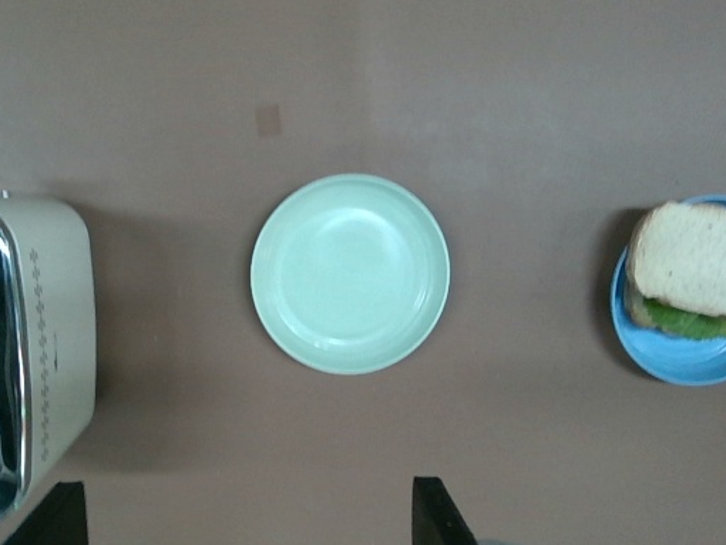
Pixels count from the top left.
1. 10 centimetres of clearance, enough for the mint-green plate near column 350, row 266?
no
